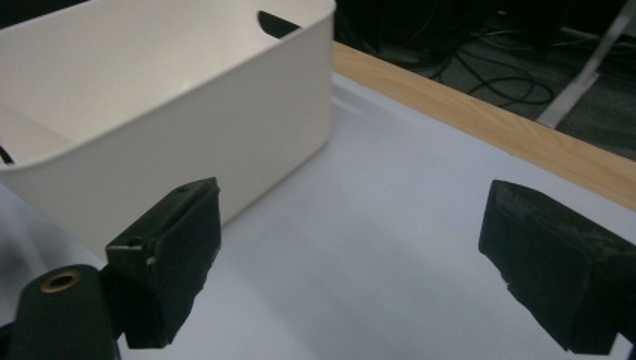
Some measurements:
Question: Depth-wise, the surface at column 168, row 84 or the surface at column 585, row 243: which comes first?
Answer: The surface at column 585, row 243

Question: What's the depth of the surface at column 428, row 339 in this frame?
Answer: About 232 mm

Question: Estimate the distance that separates the surface at column 161, row 173 and the surface at column 512, row 143.
Answer: About 373 mm

Question: Relative to the camera, is the surface at column 510, row 213 farther off than the surface at column 512, row 143?
Answer: No

Question: Calculate the distance from the surface at column 510, row 213 to the surface at column 377, row 338.
Answer: About 187 mm

